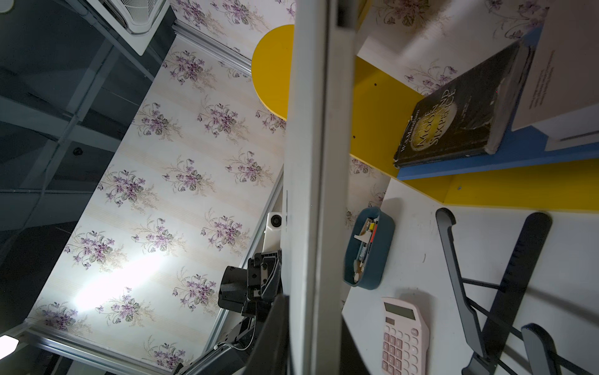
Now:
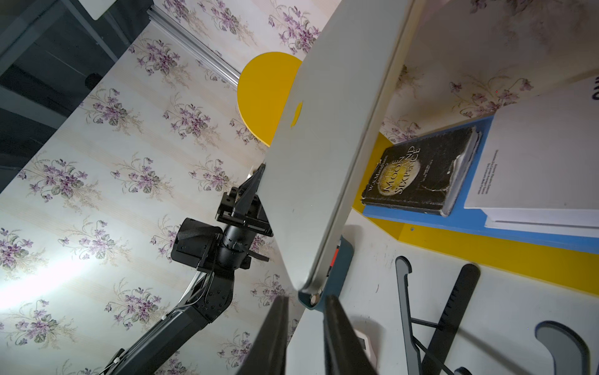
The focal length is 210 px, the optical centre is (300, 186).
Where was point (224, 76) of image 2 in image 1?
[245, 71]
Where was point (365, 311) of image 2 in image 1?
[413, 283]
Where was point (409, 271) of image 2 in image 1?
[453, 222]
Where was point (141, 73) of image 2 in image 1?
[175, 84]
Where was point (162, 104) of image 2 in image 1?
[195, 108]
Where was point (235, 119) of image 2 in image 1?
[260, 110]
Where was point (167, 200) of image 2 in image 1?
[210, 195]
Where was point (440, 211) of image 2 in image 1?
[484, 148]
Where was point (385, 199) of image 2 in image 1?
[419, 155]
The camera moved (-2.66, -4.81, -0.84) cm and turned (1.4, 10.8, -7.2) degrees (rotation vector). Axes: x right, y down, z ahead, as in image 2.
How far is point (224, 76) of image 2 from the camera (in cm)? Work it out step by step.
Same point in image 1: (245, 71)
Lens distortion: small, but non-square pixels can throw off triangulation
Depth ≈ 76.4 cm
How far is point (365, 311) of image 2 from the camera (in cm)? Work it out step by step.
Same point in image 1: (413, 283)
Lens distortion: small, but non-square pixels can throw off triangulation
Depth ≈ 53.9 cm
